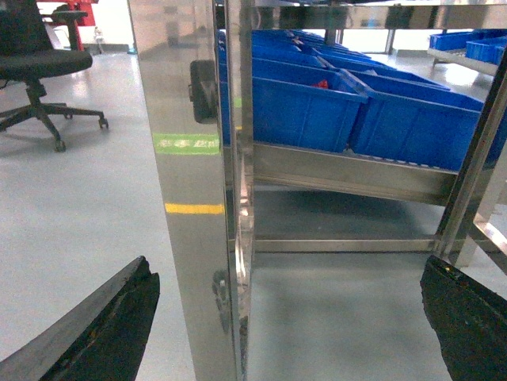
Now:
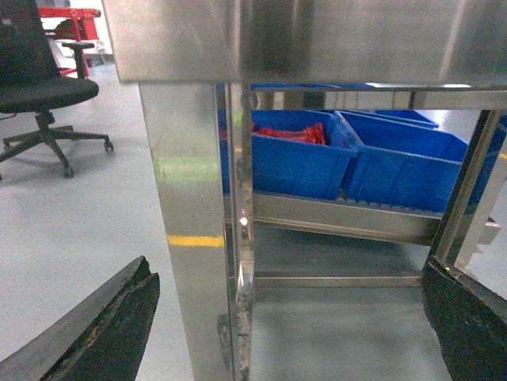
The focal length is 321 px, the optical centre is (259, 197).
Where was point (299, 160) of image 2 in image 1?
[303, 107]
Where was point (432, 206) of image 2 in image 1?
[447, 165]
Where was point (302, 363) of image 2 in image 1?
[307, 327]
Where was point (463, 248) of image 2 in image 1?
[483, 200]
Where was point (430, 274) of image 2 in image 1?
on the gripper
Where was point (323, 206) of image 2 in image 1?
[330, 159]
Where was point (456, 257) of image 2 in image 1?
[476, 211]
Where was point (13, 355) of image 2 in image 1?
on the gripper
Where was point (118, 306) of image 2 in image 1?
on the gripper
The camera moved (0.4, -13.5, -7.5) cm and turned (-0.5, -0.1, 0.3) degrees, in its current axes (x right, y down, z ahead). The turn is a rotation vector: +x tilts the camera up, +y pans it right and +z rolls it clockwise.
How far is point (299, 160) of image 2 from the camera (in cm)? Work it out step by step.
In image 1: (303, 107)
Lens distortion: small
Without the rotation = (303, 107) rotated by (0.5, 0.1, -0.3) degrees = (303, 104)
Shift in y = 104 - 160 = -56 px
Pixels from centre = 104 - 197 = -93 px
Depth = (focal length * move down - pixels from centre * move ahead) / shift = (321 * (-13.5) - (-93) * (-7.5)) / (-56) = (-4333.5 - 697.5) / (-56) = -5031 / (-56) = 89.8 cm
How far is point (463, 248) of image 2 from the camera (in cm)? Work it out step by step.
In image 1: (483, 200)
Lens distortion: small
Without the rotation = (483, 200) rotated by (0.5, 0.1, -0.3) degrees = (484, 196)
Shift in y = 196 - 248 = -52 px
Pixels from centre = 196 - 197 = -1 px
Depth = (focal length * move down - pixels from centre * move ahead) / shift = (321 * (-13.5) - (-1) * (-7.5)) / (-52) = (-4333.5 - 7.5) / (-52) = -4341 / (-52) = 83.5 cm
